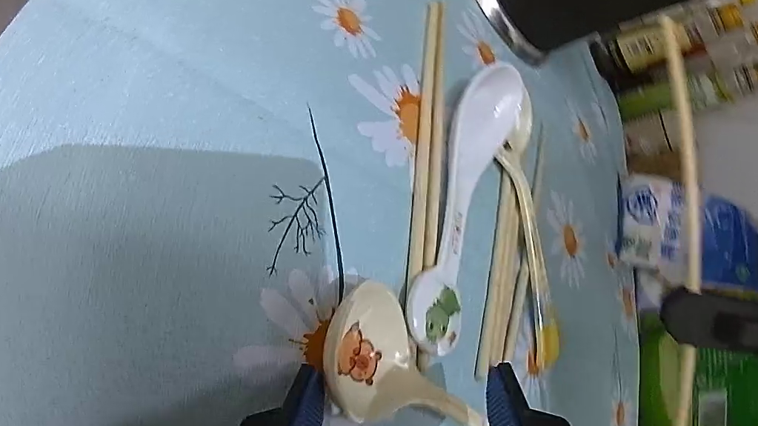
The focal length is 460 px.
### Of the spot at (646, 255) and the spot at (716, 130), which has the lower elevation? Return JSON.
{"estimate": "spot at (646, 255)"}

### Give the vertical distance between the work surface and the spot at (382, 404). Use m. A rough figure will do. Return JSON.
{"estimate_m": 0.00}

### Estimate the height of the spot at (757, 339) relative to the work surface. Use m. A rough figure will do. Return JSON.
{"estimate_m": 0.12}

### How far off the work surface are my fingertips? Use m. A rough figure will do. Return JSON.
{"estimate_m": 0.02}

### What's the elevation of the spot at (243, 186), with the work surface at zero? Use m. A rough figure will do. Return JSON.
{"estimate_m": 0.00}

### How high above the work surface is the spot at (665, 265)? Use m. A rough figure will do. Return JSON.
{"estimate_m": 0.03}

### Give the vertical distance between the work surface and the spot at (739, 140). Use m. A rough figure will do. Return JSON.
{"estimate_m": 0.15}

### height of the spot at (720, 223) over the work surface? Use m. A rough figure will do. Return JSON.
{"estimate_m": 0.10}

